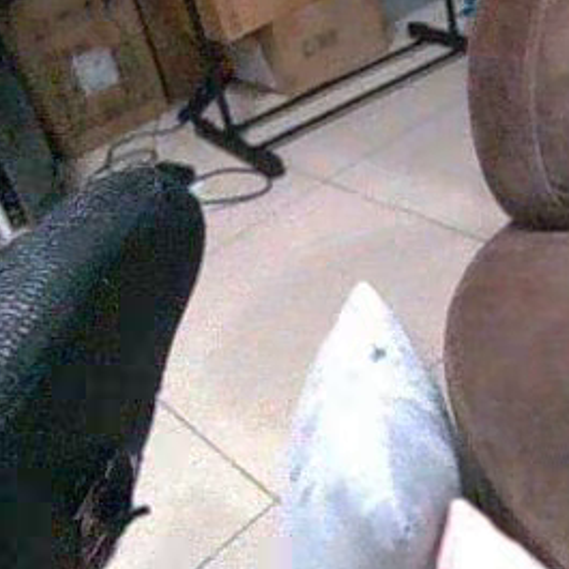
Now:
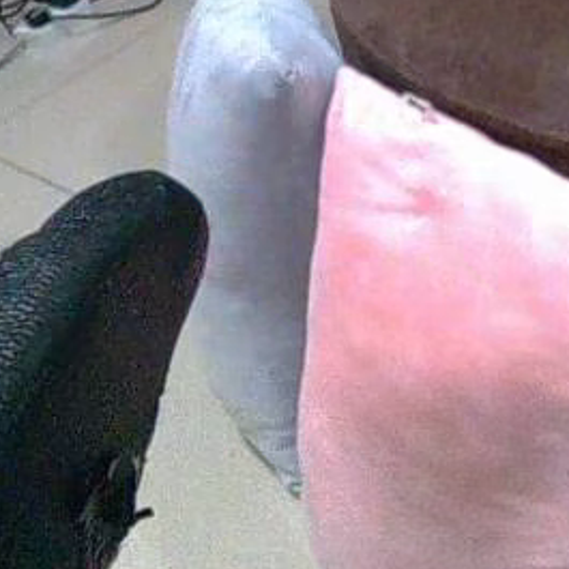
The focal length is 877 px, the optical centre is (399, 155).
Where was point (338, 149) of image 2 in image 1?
out of view
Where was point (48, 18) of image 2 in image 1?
hidden
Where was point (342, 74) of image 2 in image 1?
[456, 504]
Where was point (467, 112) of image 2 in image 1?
out of view
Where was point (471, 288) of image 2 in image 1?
out of view
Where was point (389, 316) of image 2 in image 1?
out of view
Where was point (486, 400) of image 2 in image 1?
out of view
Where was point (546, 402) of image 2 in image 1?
out of view
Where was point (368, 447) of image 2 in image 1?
out of view
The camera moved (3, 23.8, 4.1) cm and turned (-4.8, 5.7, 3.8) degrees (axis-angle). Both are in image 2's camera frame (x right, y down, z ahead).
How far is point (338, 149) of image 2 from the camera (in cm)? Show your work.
Same point in image 1: out of view, so can't triangulate
Depth by eye ≈ 54.2 cm
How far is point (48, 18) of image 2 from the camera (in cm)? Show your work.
Same point in image 1: hidden, so can't triangulate
Depth by eye ≈ 165.1 cm
